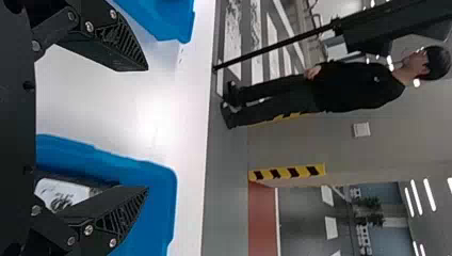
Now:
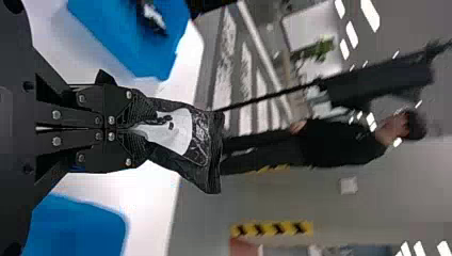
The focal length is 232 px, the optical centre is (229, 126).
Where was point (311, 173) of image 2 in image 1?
[325, 119]
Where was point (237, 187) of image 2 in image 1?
[252, 136]
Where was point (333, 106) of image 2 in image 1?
[348, 50]
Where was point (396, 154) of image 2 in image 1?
[410, 96]
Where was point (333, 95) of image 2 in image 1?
[349, 38]
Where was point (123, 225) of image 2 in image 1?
[173, 177]
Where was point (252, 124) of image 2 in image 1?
[264, 73]
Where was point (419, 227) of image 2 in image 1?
[429, 165]
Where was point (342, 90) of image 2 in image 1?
[361, 31]
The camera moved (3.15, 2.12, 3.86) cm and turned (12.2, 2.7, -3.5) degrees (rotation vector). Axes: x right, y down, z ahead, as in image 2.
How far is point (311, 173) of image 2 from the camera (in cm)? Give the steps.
Match in image 1: (325, 119)
Lens distortion: small
With the camera's turn undone = (325, 119) rotated by (-12.2, -2.7, 3.5) degrees = (313, 174)
Disparity in x = 313 - 311 = 2 px, too small to triangulate
Depth by eye ~ 224.4 cm
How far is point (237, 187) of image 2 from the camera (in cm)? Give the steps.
Match in image 1: (252, 136)
Lens distortion: small
With the camera's turn undone = (252, 136) rotated by (-12.2, -2.7, 3.5) degrees = (239, 188)
Disparity in x = 239 - 237 = 2 px, too small to triangulate
Depth by eye ~ 252.4 cm
